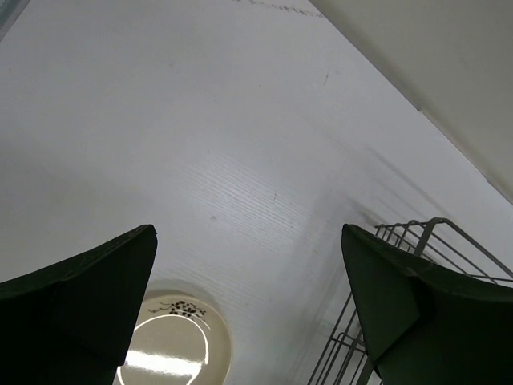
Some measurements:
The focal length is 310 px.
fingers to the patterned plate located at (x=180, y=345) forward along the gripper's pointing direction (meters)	0.01
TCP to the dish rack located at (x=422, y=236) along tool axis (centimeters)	10
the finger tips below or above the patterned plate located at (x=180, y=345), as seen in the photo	above
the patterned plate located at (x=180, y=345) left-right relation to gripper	left
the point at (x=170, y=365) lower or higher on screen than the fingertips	lower
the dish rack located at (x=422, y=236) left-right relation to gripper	right
